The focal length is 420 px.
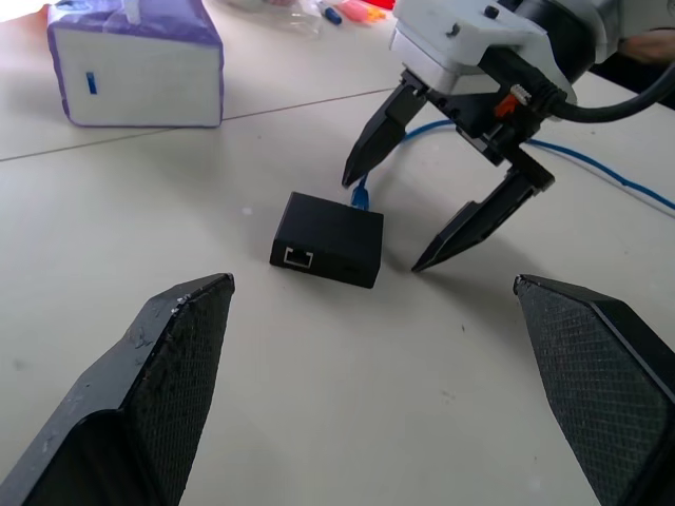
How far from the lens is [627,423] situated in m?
0.063

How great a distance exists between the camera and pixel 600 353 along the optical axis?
0.069m

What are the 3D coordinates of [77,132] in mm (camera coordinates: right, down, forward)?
(-146, -70, 229)

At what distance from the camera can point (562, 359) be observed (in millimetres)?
80

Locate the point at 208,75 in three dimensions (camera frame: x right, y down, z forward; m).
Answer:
(-0.077, -0.108, 0.244)

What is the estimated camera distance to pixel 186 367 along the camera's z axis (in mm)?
71

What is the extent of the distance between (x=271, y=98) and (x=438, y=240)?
6.86 inches

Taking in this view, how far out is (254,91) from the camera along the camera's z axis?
31.2 cm

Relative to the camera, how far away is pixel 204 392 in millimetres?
79

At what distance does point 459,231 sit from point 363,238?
53 mm

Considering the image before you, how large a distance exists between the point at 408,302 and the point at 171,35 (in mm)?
191

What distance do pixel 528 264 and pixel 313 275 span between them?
0.408 ft

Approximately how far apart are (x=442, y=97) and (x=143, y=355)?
18.5cm

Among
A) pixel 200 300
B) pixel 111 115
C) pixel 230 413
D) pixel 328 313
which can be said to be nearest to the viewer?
pixel 200 300

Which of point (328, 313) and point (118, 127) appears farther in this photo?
point (118, 127)

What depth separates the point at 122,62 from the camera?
22.2cm

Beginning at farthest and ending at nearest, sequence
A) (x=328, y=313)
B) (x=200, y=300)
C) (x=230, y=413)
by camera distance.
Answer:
(x=328, y=313) → (x=230, y=413) → (x=200, y=300)

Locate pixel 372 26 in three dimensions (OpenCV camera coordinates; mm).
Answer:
(42, -282, 503)

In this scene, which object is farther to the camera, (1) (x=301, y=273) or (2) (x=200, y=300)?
(1) (x=301, y=273)

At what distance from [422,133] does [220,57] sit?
6.44 inches

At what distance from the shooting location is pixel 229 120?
275 millimetres

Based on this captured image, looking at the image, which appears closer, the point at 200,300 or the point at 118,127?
the point at 200,300

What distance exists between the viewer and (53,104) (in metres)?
0.241
